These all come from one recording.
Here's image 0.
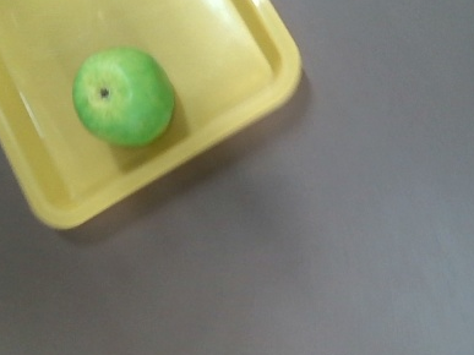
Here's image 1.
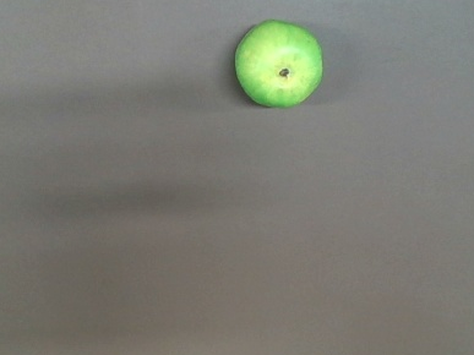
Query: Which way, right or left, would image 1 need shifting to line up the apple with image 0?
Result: Left
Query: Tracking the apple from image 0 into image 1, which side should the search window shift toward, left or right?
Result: Right
